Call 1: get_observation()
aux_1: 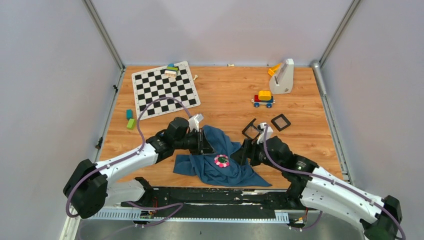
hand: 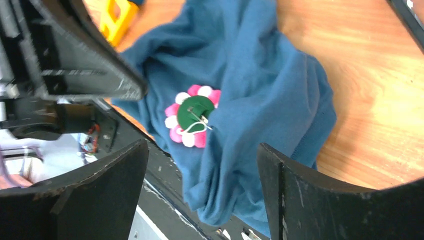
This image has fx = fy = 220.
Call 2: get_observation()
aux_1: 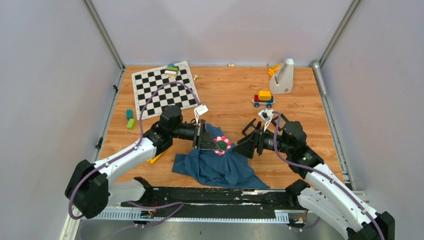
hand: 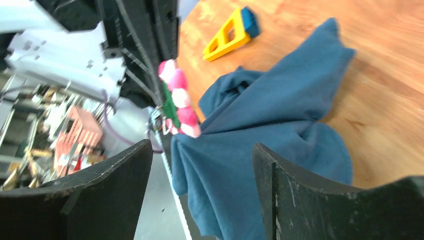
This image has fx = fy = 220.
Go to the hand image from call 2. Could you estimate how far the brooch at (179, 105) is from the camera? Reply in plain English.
Depth: 15.2 centimeters.
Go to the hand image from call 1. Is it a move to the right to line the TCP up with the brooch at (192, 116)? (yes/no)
No.
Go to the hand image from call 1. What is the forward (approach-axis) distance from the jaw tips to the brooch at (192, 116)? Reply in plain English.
Roughly 5.9 centimeters ahead of the tips.
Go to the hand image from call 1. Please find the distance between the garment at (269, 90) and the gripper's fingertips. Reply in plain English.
About 7.3 centimeters straight-line.
